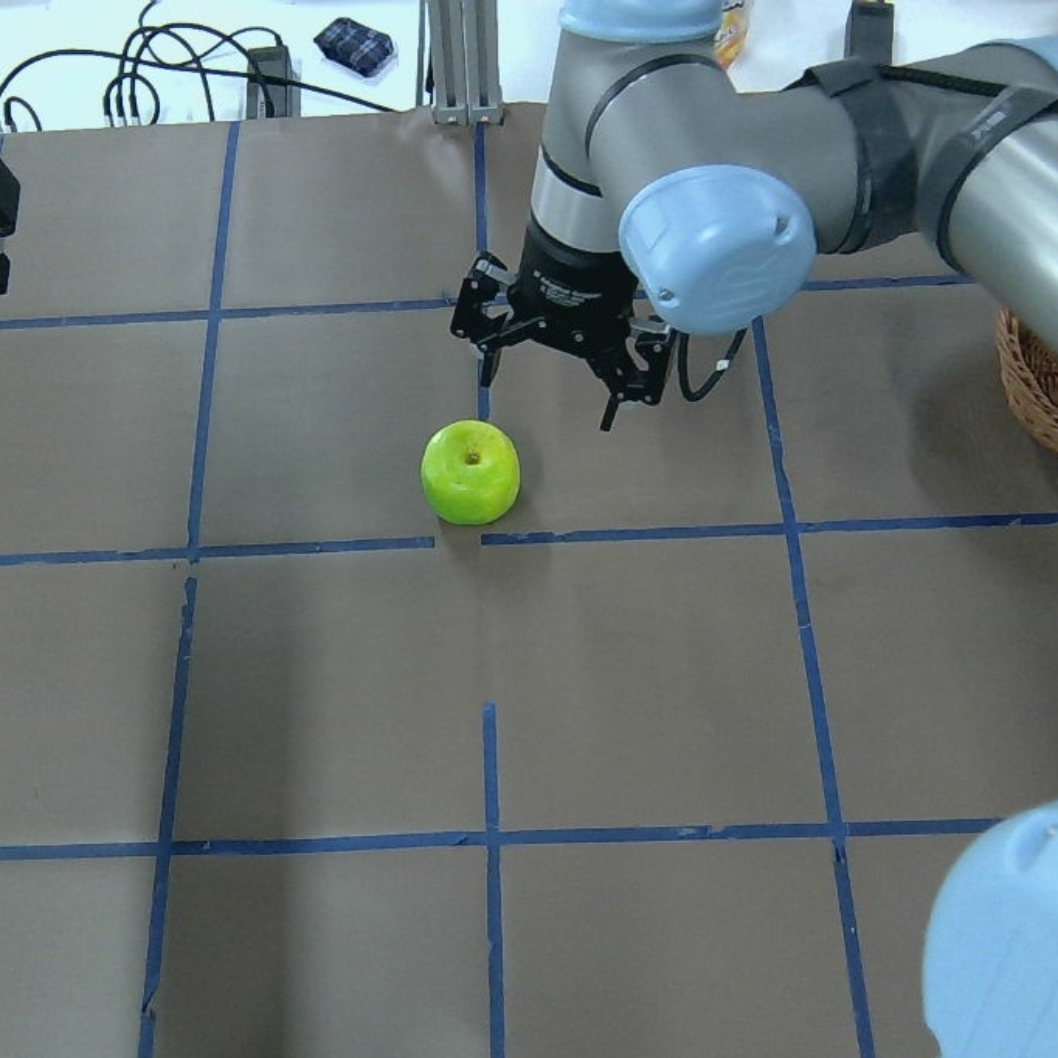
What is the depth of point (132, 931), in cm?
77.4
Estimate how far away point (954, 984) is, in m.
0.256
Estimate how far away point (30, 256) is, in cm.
103.7
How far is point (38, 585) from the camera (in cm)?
89.6
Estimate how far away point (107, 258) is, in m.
1.034
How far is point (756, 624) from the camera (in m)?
0.841
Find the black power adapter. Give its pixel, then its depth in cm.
(273, 79), 117.9 cm
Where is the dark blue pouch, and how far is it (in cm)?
(363, 50), 121.0 cm
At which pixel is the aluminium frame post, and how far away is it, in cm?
(466, 82), 102.3 cm
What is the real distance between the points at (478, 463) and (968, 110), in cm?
44.4
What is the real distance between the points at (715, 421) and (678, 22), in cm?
45.7
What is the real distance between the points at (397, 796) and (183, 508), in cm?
30.7
